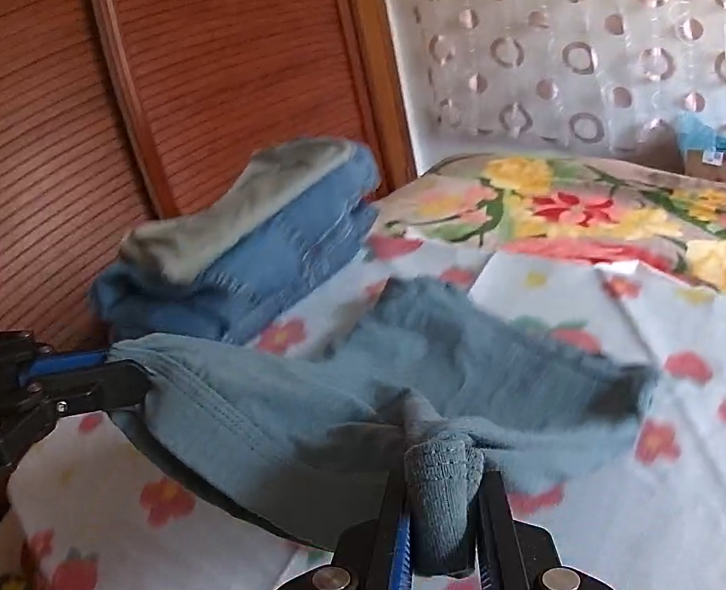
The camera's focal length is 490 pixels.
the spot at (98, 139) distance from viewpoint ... 85.1 cm
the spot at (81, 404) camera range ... 16.9 cm
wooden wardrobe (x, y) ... (129, 19)
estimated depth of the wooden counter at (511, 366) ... not in frame
